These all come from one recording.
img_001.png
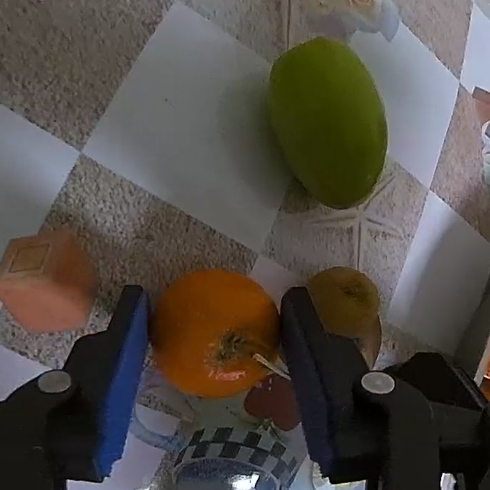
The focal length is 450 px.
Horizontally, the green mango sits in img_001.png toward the right.
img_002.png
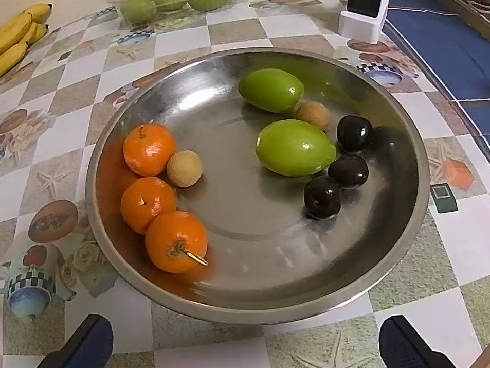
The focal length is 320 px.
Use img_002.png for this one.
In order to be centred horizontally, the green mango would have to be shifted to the right.
